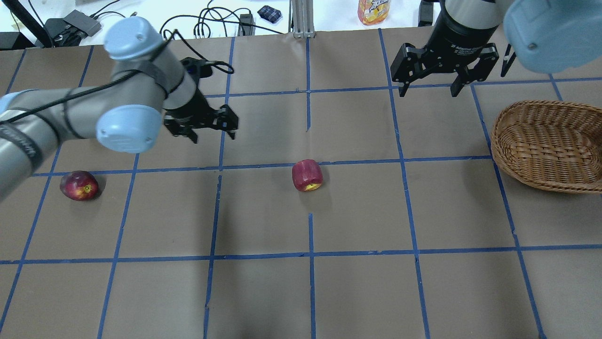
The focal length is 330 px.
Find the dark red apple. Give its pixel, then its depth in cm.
(79, 185), 82.2 cm
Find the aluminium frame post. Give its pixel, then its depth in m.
(300, 12), 0.980 m
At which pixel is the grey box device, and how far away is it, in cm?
(70, 30), 122.8 cm
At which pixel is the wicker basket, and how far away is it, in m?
(552, 144), 0.851 m
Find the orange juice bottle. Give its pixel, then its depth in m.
(370, 12), 1.142 m
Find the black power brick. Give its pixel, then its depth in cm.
(245, 18), 121.1 cm
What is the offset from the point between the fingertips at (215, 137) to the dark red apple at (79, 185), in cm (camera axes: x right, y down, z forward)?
-35.5, 11.6, 5.6
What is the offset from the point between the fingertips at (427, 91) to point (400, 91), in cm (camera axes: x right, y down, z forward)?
-5.0, 0.2, -1.2
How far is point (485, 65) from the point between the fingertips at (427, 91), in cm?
10.1
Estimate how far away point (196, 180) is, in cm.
88.1
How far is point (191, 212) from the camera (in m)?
0.847
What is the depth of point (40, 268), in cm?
80.4
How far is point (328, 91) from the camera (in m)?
0.980
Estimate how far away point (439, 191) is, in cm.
83.2
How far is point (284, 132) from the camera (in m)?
0.932
